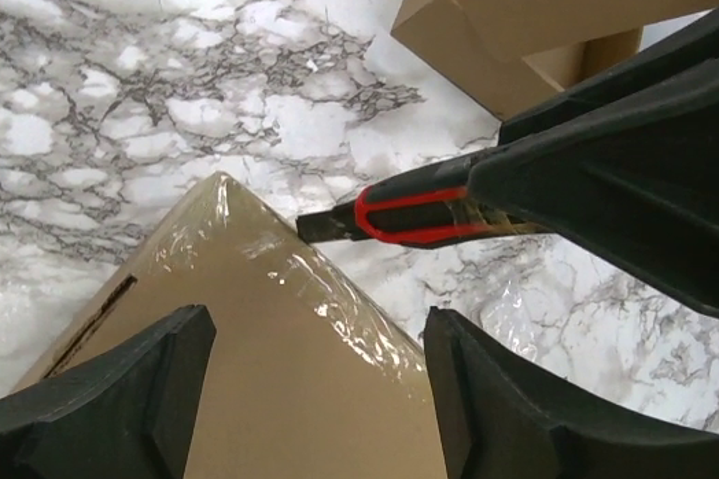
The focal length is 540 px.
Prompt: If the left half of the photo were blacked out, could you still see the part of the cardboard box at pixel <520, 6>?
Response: yes

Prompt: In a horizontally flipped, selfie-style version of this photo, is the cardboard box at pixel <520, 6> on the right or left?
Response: left

